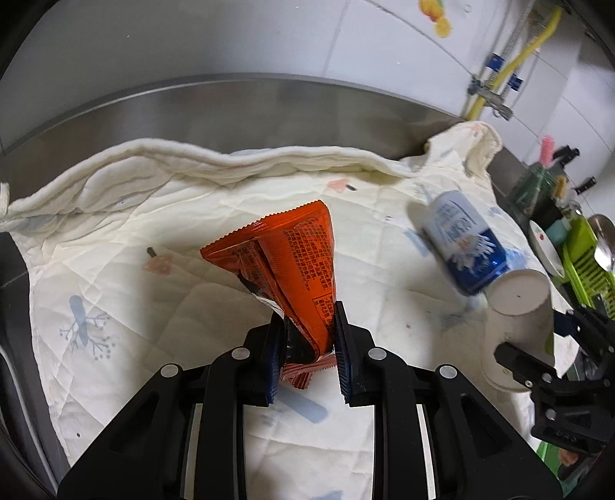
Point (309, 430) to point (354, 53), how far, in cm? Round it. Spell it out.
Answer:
thirty-three centimetres
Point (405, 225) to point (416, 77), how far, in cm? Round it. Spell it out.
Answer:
twenty-three centimetres
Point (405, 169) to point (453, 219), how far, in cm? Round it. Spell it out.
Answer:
ten centimetres
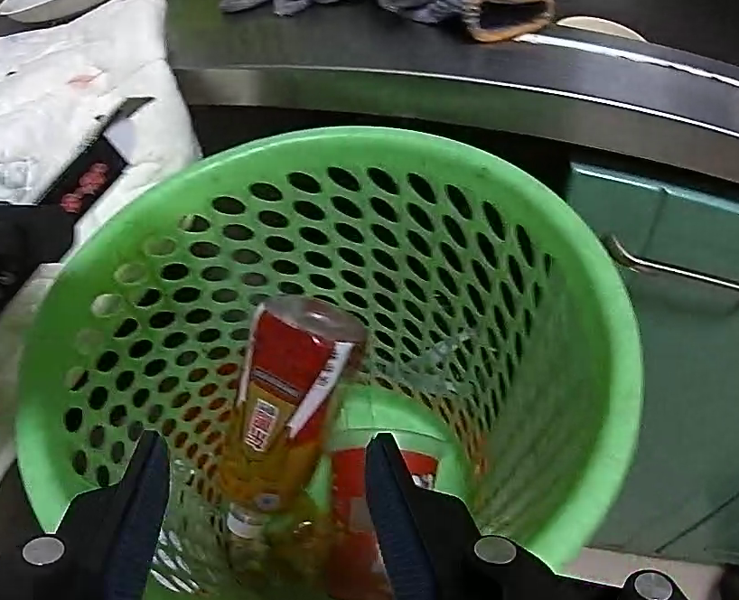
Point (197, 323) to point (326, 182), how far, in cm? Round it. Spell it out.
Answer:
twelve centimetres
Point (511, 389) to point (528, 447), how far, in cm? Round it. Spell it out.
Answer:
four centimetres
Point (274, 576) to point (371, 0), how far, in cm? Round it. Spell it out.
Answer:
forty-one centimetres
